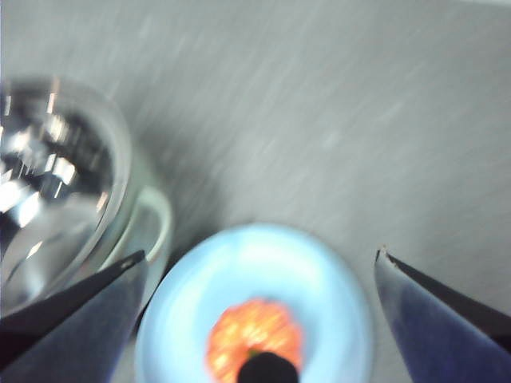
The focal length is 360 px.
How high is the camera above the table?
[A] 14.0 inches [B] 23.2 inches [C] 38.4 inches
A
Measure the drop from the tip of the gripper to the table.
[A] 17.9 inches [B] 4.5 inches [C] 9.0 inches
C
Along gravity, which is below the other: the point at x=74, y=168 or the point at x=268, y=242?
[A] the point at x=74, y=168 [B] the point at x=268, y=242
B
